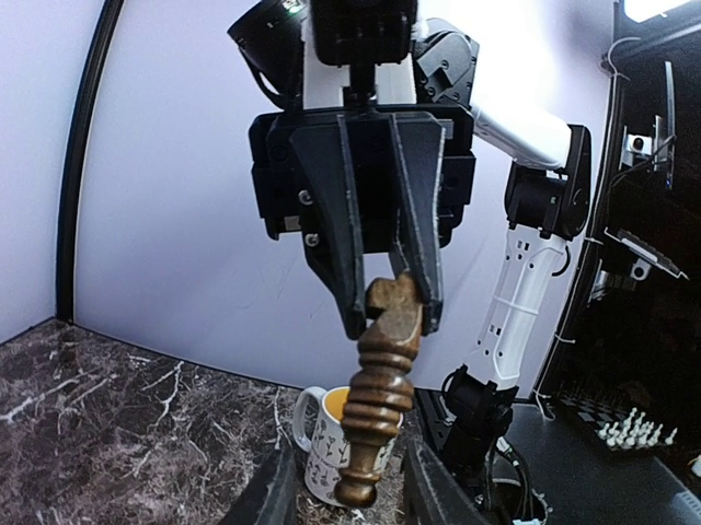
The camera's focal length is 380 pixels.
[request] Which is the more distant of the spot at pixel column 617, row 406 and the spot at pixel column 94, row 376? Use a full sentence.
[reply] As for the spot at pixel column 617, row 406 and the spot at pixel column 94, row 376, the farther away is the spot at pixel column 617, row 406.
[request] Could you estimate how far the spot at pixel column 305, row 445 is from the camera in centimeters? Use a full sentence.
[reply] The distance from the camera to the spot at pixel column 305, row 445 is 42.6 cm.
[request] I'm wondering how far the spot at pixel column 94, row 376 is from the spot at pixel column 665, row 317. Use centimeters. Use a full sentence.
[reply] The vector from the spot at pixel column 665, row 317 to the spot at pixel column 94, row 376 has a length of 110.2 cm.
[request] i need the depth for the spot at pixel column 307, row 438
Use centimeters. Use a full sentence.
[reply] The spot at pixel column 307, row 438 appears at a camera distance of 43.8 cm.
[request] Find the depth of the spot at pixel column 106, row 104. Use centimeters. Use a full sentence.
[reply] Looking through the camera, the spot at pixel column 106, row 104 is about 58.6 cm away.
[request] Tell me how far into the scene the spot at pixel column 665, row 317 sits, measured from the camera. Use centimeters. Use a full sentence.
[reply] Seen from the camera, the spot at pixel column 665, row 317 lies at a depth of 61.2 cm.
